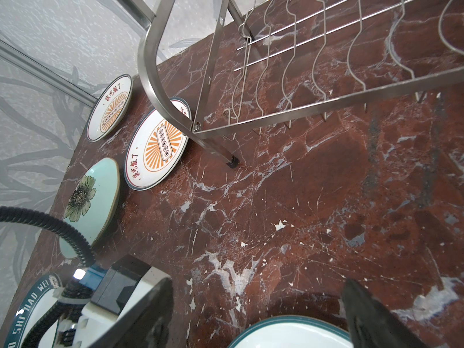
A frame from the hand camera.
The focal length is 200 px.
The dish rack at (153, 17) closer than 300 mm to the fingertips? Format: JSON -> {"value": true}
